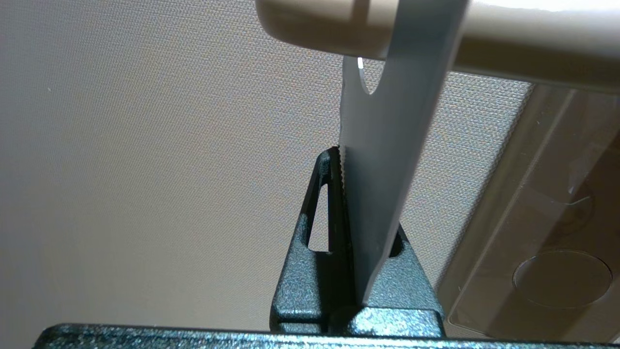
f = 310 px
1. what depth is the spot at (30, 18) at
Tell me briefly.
The range from the camera to the spot at (30, 18) is 7.1 in.
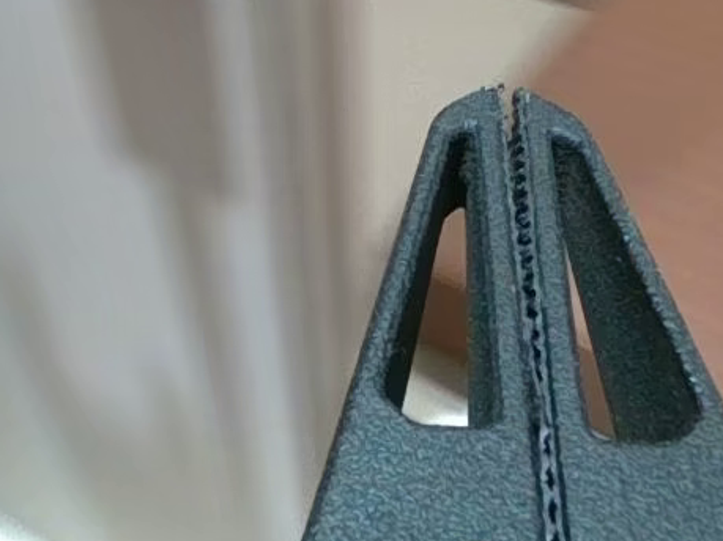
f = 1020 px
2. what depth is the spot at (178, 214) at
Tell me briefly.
The range from the camera to the spot at (178, 214) is 20.7 in.
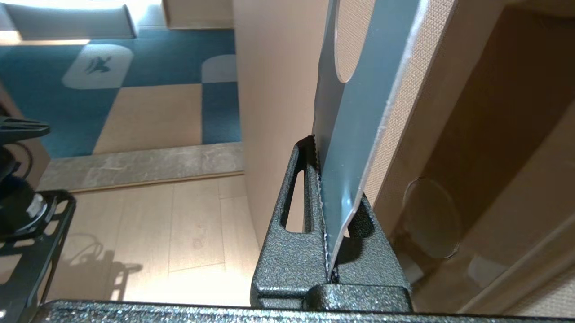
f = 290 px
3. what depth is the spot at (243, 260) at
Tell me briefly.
The range from the camera to the spot at (243, 260) is 41.6 in.
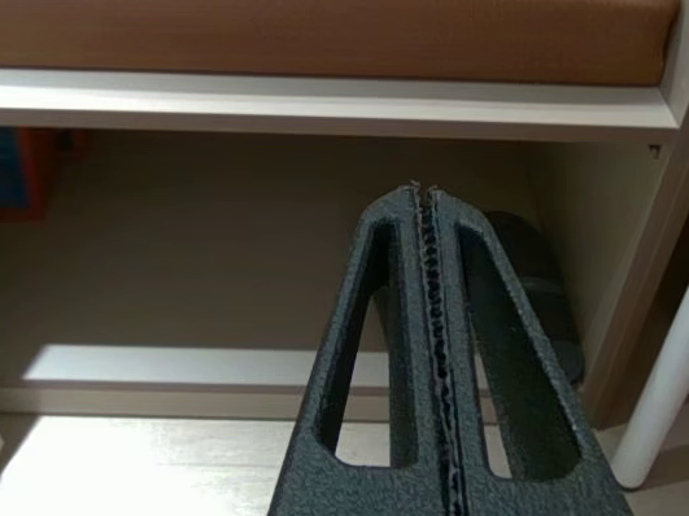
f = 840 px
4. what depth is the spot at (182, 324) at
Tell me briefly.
The range from the camera to the spot at (182, 324) is 39.9 in.
